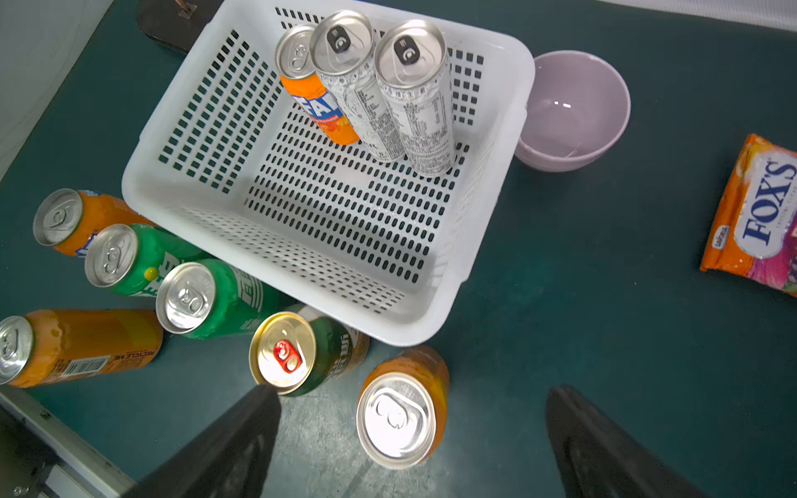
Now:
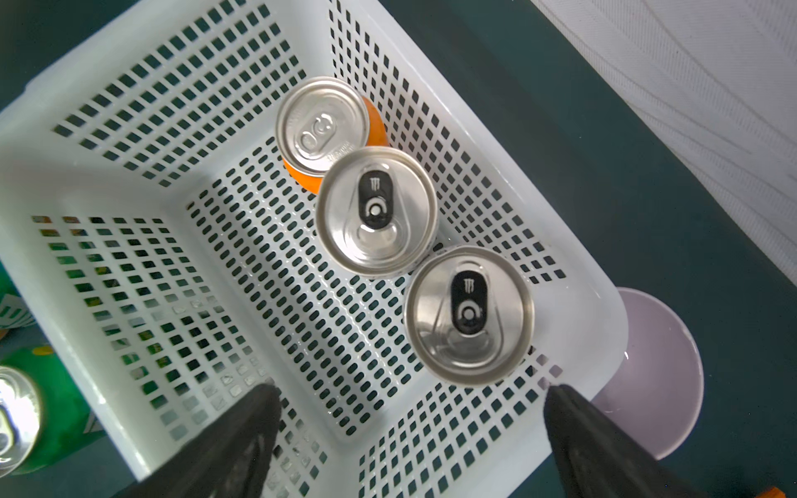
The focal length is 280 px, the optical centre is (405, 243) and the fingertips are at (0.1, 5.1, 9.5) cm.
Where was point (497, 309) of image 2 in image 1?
[423, 45]
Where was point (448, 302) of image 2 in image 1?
[396, 56]
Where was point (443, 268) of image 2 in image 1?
[388, 46]
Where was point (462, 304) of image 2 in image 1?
[404, 53]
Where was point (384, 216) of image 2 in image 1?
[346, 42]
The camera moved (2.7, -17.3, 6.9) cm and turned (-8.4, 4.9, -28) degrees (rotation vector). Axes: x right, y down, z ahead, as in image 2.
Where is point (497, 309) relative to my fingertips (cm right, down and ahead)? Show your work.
Same point in image 1: (423, 45)
Lens distortion: small, but non-square pixels can throw off triangulation
Depth by eye ~ 11.8 cm
Right of the camera ~ 3.9 cm
Down from the camera ~ 2.6 cm
From the fingertips = (right, down, depth) - fingertips = (3.9, 2.6, 11.8) - (0.1, 5.1, 9.5) = (3.8, -2.5, 2.3) cm
Between the fingers? no
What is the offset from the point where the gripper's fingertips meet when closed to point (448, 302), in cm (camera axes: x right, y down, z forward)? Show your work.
Same point in image 1: (396, 56)
Lens distortion: small, but non-square pixels can throw off triangulation
Depth by eye ~ 12.1 cm
Right of the camera ~ 1.8 cm
Down from the camera ~ 2.4 cm
From the fingertips = (right, down, depth) - fingertips = (1.8, 2.4, 12.1) - (0.1, 5.1, 9.5) = (1.7, -2.7, 2.6) cm
Between the fingers? no
